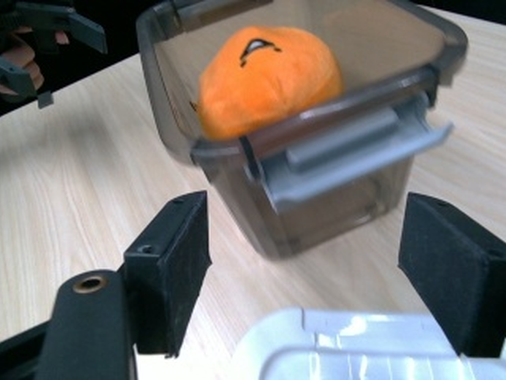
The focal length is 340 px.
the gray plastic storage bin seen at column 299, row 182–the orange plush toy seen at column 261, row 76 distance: 10.5 centimetres
